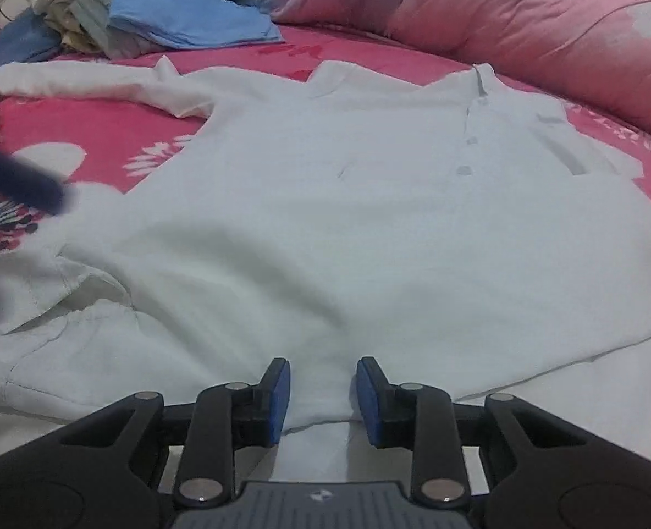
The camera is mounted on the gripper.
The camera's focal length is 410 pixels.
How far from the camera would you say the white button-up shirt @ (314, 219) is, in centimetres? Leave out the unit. 22.9
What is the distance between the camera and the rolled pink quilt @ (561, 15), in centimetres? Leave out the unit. 43.6
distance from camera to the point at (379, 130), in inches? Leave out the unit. 13.2
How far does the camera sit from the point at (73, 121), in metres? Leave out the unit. 0.331
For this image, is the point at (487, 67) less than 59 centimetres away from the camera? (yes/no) Yes
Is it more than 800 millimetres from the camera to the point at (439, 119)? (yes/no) No
